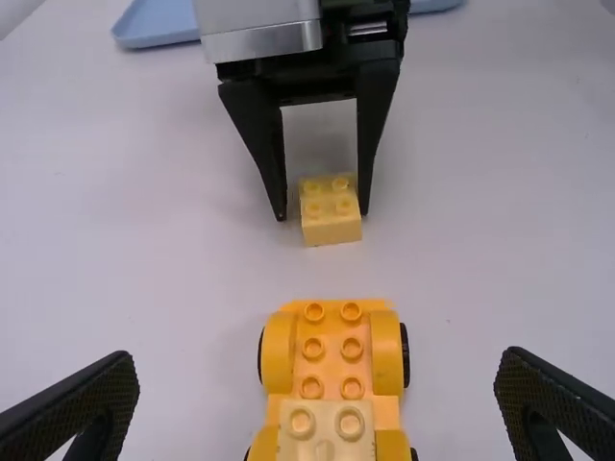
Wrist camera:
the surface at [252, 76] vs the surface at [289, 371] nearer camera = the surface at [289, 371]
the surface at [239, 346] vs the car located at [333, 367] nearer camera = the car located at [333, 367]
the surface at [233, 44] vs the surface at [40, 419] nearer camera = the surface at [40, 419]
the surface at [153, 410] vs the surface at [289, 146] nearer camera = the surface at [153, 410]
